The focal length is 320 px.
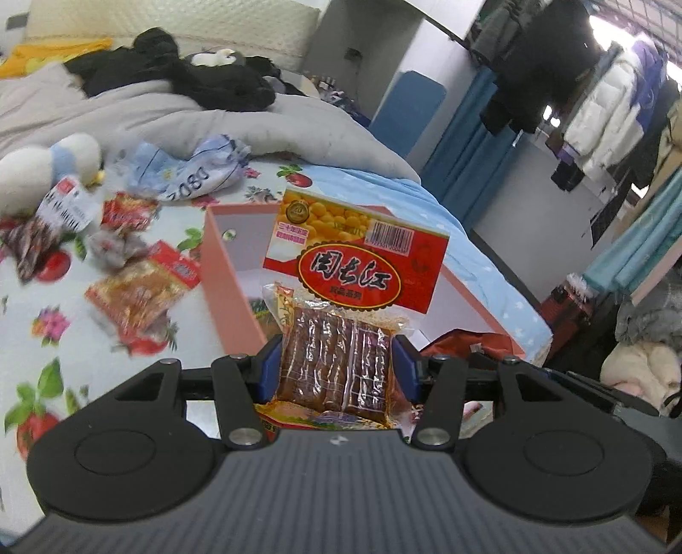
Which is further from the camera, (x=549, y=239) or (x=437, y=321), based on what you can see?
(x=549, y=239)

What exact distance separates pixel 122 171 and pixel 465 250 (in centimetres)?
85.1

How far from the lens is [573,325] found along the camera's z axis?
1326 mm

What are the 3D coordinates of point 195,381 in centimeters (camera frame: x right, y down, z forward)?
(-4.4, 3.4, 8.5)

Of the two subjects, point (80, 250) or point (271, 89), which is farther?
point (271, 89)

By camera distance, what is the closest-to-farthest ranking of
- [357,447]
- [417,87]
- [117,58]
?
[357,447], [117,58], [417,87]

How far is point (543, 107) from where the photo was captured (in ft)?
3.704

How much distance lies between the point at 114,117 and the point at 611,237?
6.184 feet

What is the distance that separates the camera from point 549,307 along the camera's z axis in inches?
56.66

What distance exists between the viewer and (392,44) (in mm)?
1643

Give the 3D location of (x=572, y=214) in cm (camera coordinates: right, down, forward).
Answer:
(156.5, -35.7, 171.5)

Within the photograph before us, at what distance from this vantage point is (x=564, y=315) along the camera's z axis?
4.459ft

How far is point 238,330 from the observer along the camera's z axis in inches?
11.69

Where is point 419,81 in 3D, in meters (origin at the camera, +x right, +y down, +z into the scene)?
(0.459, -1.083, 1.593)

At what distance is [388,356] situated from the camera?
14.7 centimetres

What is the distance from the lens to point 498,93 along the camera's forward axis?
3.786 ft

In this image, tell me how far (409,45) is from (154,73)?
152.6 centimetres

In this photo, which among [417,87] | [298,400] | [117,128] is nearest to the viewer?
[298,400]

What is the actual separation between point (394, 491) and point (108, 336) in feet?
1.245

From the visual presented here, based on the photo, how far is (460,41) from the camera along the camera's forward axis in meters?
1.625

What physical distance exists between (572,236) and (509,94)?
116.9 centimetres

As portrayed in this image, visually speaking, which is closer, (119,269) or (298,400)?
(298,400)

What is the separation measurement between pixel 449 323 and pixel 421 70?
1890 mm
